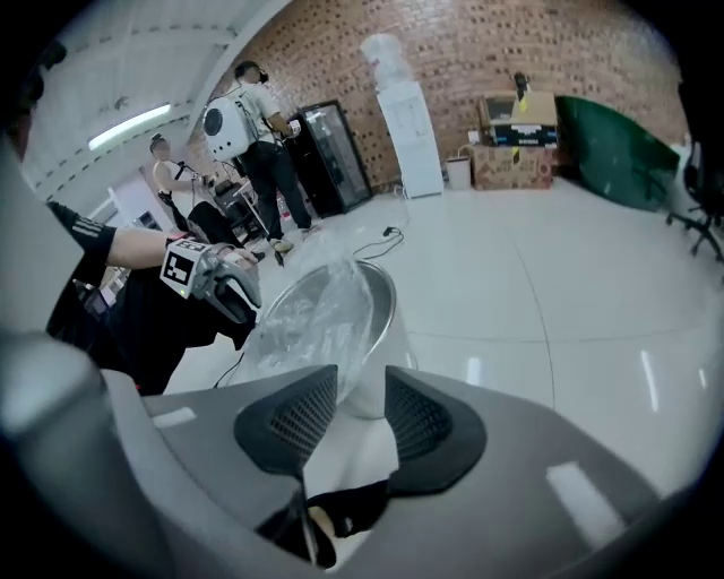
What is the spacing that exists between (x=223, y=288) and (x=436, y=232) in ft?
3.05

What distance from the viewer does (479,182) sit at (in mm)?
1020

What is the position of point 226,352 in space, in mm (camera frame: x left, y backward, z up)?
(671, -686, -341)

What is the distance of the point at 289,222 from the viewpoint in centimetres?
190.2

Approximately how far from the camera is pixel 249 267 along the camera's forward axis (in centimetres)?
30.3

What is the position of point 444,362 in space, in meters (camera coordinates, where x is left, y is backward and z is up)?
(-0.220, -0.406, -0.210)

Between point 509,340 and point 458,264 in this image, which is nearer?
point 509,340

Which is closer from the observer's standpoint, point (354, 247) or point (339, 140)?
point (354, 247)

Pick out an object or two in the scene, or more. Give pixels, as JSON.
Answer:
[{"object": "brick wall", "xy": [487, 46]}]

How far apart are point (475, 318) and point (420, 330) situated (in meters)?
0.18

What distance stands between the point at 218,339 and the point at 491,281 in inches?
52.96

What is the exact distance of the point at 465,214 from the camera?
0.89 metres

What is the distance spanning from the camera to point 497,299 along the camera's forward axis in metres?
0.47

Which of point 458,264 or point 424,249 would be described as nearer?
point 458,264

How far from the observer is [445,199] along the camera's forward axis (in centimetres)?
112.0

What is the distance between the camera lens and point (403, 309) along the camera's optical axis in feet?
1.92

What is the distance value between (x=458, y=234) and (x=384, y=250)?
394 mm

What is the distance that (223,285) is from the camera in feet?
0.94
